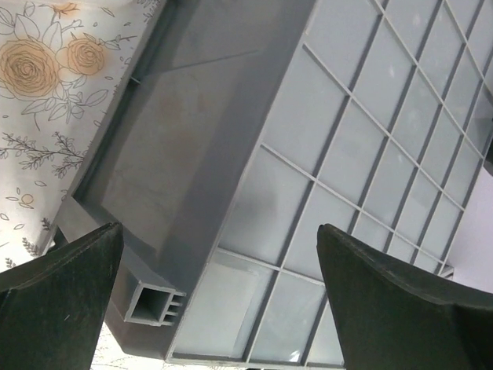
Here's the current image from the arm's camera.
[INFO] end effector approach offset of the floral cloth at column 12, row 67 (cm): 12.6
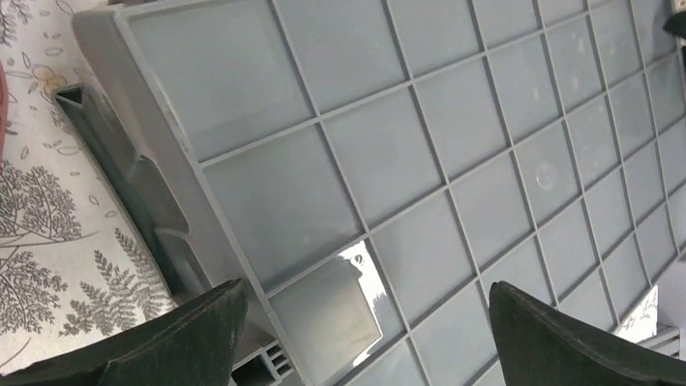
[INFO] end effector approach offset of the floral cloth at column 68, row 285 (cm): 5.6
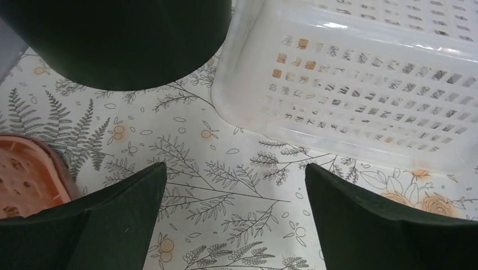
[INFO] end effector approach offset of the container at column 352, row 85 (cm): 6.2
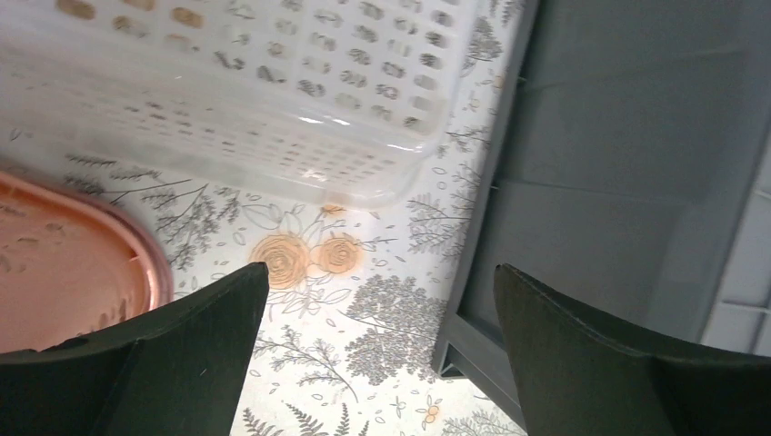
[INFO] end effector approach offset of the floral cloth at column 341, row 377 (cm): 1.8
